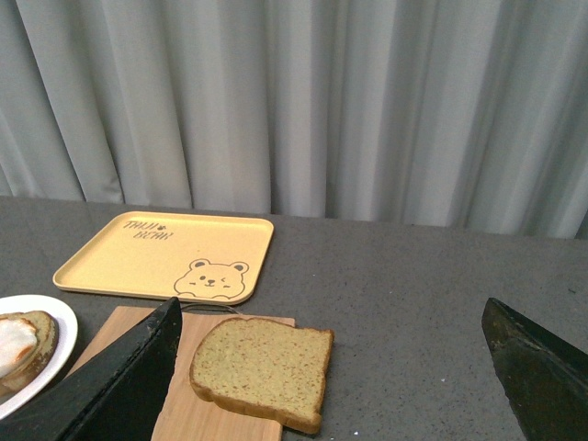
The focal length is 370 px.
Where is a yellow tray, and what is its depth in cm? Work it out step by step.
Position in the image: (193, 257)
Endpoints: (78, 251), (262, 262)
Size in pixels = sqrt((262 - 78)**2 + (262 - 251)**2) = 184 px
Real size ~ 30.7 cm
Distance from the camera = focal length * real size / size in pixels = 370 * 30.7 / 184 = 61.7 cm
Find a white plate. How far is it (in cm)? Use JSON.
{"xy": [29, 302], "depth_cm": 47.3}
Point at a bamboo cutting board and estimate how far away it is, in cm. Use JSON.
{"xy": [190, 418], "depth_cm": 35.3}
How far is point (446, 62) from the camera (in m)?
0.580
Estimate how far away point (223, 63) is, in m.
0.580
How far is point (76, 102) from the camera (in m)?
0.645
